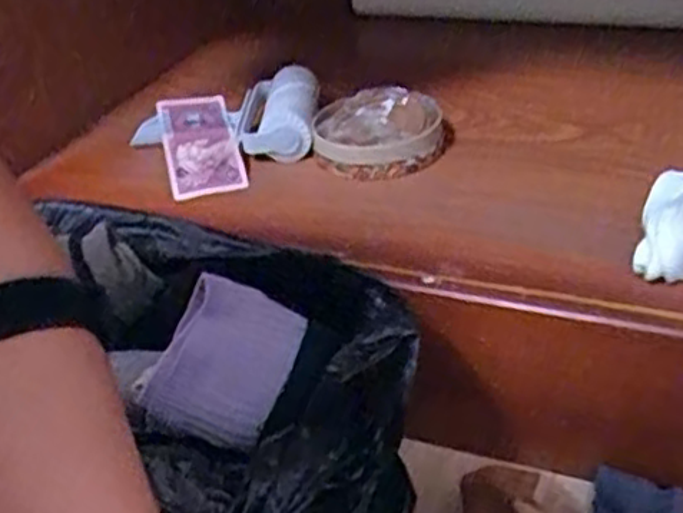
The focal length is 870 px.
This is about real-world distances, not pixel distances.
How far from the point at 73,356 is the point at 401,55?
0.768 meters

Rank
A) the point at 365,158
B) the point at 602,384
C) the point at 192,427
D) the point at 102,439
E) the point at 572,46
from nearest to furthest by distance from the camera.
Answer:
the point at 102,439 → the point at 192,427 → the point at 602,384 → the point at 365,158 → the point at 572,46

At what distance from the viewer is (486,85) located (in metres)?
0.914

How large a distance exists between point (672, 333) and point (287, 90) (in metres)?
0.362

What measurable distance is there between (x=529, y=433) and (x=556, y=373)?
0.174 feet

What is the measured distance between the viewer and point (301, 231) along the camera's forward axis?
0.631 metres

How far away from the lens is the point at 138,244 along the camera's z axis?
1.931ft

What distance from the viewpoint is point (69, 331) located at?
0.307 meters

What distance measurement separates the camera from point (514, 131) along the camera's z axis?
72.1cm

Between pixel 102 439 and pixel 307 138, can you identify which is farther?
pixel 307 138

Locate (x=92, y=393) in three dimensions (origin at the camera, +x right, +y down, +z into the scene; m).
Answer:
(-0.086, 0.047, 0.304)

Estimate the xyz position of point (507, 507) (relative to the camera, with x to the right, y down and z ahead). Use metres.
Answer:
(0.089, 0.134, 0.466)

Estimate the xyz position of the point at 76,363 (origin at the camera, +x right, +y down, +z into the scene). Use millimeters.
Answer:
(-92, 37, 305)

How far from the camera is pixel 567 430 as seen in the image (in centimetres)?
55.5

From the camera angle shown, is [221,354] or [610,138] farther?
[610,138]

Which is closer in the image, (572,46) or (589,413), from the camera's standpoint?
(589,413)

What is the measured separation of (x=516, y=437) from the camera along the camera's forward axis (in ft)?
1.897

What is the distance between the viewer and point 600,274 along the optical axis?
545 mm

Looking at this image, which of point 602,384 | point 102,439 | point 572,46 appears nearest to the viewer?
point 102,439

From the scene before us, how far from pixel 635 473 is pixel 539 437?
0.063 meters

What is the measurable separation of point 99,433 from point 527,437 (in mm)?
347

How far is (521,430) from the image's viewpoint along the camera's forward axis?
57.3 cm

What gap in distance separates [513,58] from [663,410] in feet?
1.502
